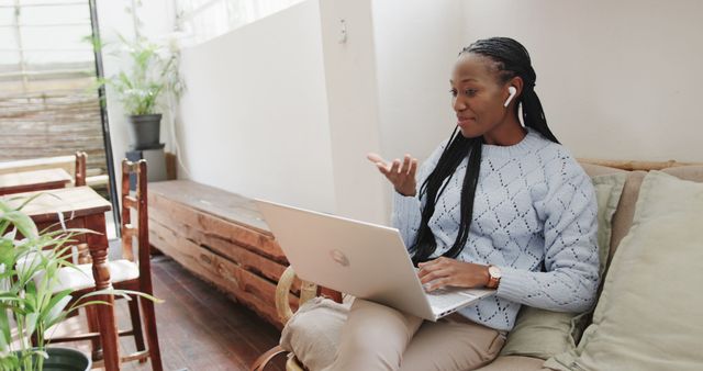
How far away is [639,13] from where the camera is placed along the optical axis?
192 cm

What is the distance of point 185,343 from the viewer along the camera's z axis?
3.20 m

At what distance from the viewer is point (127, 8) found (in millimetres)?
5723

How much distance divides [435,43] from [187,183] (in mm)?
3038

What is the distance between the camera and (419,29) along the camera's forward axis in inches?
99.7

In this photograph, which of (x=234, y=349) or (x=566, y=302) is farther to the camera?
(x=234, y=349)

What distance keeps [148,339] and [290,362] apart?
1.15 meters

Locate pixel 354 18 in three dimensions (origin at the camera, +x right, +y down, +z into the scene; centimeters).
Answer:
(1, -63, 254)

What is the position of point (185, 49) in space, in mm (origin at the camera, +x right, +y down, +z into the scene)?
(-1282, -1045, 5250)

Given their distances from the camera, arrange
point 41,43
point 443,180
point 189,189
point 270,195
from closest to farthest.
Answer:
point 443,180
point 270,195
point 189,189
point 41,43

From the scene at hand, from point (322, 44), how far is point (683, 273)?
6.35ft

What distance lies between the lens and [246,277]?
3184mm

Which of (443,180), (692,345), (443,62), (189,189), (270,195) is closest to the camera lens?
(692,345)

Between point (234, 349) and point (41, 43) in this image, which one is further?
point (41, 43)

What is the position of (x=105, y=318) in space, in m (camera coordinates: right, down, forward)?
(-0.88, 0.48, 2.43)

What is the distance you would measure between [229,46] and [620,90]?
2855mm

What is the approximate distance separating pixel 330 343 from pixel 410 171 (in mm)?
466

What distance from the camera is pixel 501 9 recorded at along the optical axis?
2.38m

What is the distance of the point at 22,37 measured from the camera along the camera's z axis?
5.60 metres

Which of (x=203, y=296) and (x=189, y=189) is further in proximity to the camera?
(x=189, y=189)

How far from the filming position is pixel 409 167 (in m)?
1.67

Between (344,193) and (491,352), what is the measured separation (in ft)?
4.17

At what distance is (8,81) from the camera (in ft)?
18.4
